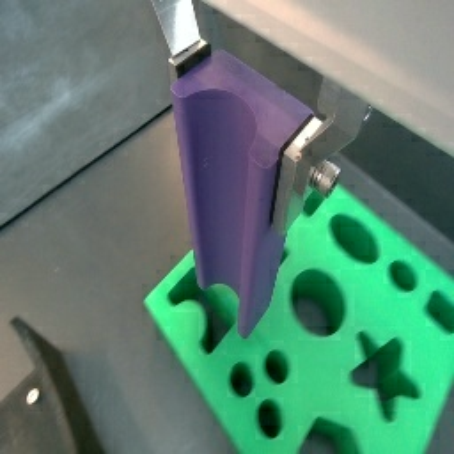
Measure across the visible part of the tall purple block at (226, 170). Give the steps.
True span ≈ 13.0 cm
Edges: (203, 285), (248, 68)
Span in pixels = √((248 - 203)² + (285 - 68)²) = 222 px
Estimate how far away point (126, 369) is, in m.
0.28
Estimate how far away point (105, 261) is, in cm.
34.0
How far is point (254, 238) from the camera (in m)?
0.13
